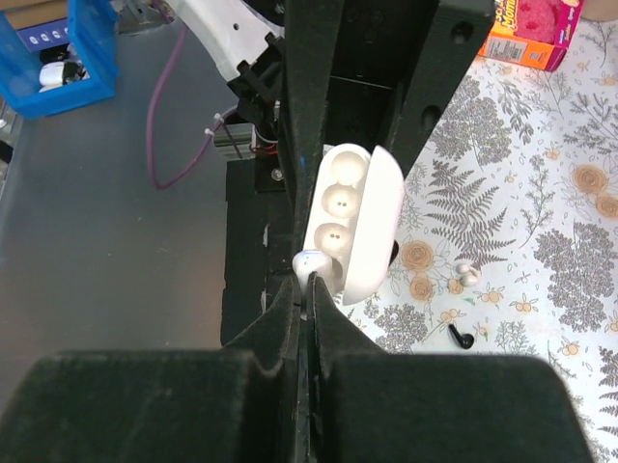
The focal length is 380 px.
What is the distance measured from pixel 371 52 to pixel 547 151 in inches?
17.04

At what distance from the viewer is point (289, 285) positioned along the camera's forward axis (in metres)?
0.129

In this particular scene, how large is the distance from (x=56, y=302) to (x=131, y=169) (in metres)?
0.216

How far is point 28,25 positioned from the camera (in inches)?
24.06

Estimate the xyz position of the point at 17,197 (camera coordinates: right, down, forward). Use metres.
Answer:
(-0.458, -0.060, 0.589)

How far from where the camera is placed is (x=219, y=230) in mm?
520

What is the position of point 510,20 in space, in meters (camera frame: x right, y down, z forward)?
(0.277, -0.297, 0.518)

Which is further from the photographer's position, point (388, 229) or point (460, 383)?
point (388, 229)

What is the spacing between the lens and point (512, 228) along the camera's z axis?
463mm

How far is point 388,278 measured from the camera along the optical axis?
46.4 cm

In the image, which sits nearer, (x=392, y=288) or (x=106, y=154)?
(x=392, y=288)

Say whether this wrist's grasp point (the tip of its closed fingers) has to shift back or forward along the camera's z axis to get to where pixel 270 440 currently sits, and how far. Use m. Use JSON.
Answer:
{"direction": "back", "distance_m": 0.093}

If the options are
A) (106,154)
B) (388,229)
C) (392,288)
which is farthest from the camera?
(106,154)

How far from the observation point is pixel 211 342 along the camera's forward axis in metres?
0.470

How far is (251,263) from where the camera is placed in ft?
1.629

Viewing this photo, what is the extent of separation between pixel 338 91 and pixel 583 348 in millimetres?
411

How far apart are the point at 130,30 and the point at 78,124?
0.676ft

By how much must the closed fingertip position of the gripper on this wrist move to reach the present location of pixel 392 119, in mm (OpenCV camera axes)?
(37, -69, 14)

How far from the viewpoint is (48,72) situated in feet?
2.064

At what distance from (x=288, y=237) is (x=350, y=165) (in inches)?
13.46

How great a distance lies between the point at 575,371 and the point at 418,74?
409mm

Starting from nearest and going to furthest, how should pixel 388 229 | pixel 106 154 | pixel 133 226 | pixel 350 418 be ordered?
pixel 350 418, pixel 388 229, pixel 133 226, pixel 106 154

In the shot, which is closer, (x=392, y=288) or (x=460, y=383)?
(x=460, y=383)

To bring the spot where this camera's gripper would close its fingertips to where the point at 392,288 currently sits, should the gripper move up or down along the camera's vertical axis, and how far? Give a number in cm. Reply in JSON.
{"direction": "down", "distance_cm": 4.5}

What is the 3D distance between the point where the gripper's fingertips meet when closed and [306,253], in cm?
1.3

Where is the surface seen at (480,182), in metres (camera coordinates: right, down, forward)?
(0.221, -0.069, 0.489)

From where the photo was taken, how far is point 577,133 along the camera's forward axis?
0.492m
